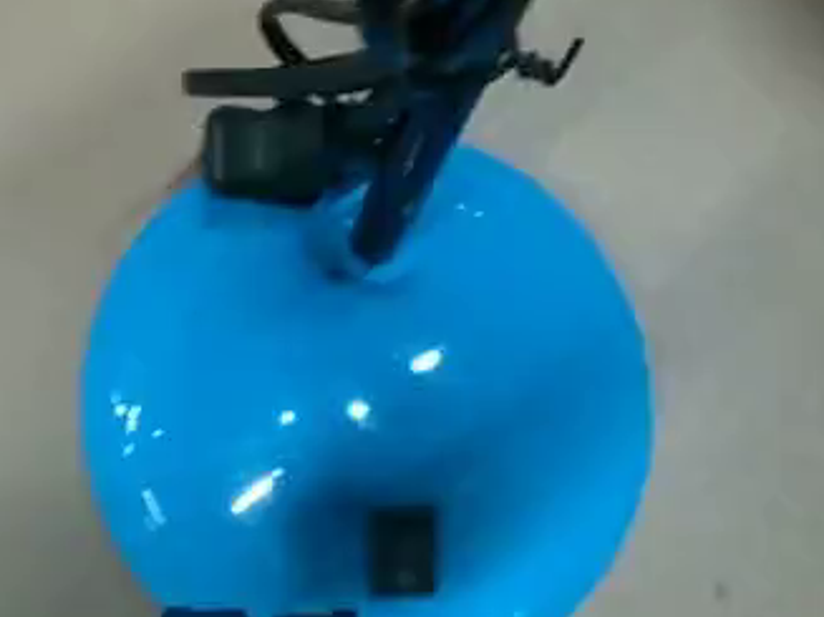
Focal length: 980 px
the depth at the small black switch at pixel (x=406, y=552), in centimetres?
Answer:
20.4
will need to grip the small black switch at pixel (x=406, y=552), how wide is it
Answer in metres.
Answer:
0.014
